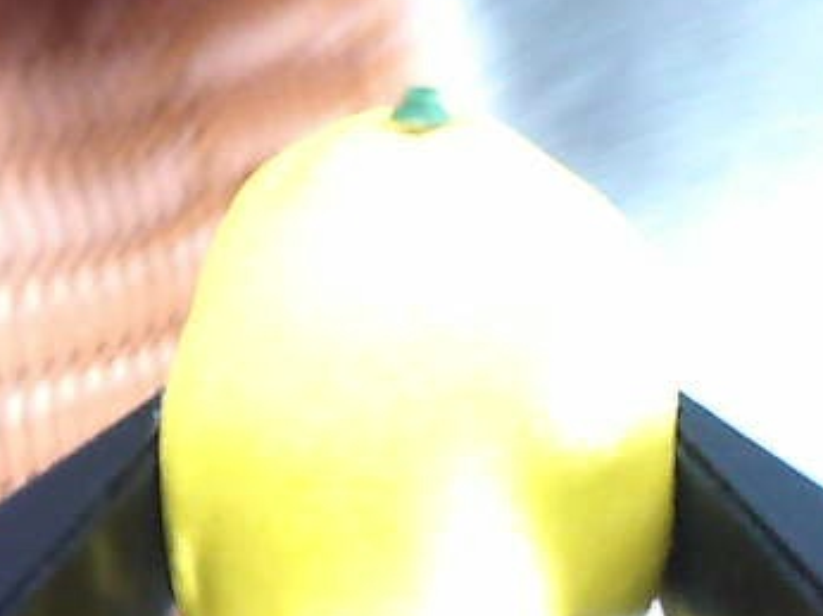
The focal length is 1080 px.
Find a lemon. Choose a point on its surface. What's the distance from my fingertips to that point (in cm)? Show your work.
Where the fingertips would meet: at (414, 410), depth ≈ 13.3 cm
Lemon: at (422, 422), depth ≈ 8.9 cm
Ahead = object depth - fingertip depth = 8.9 - 13.3 = -4.4 cm
Right of the fingertips ≈ 0.1 cm
Down from the fingertips ≈ -0.8 cm
Distance = sqrt(ahead^2 + right^2 + down^2) = sqrt((-4.4)^2 + 0.1^2 + (-0.8)^2) = 4.5 cm
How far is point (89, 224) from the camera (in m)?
0.235
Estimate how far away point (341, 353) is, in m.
0.091
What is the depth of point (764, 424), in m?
0.365
